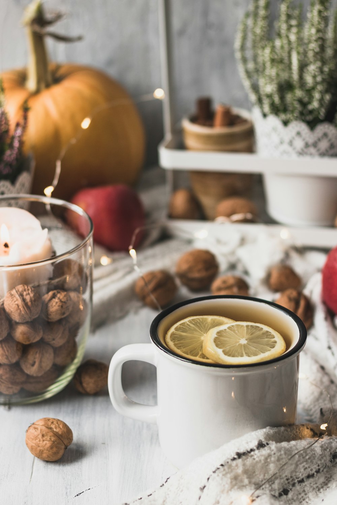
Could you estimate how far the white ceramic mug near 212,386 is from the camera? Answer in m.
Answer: 0.50 m.
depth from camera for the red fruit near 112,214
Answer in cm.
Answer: 81 cm.
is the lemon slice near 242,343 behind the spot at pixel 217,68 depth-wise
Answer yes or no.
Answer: No.
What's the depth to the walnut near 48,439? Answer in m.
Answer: 0.55 m.
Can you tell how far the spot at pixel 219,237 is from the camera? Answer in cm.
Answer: 81 cm.
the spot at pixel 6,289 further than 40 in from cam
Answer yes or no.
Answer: No.
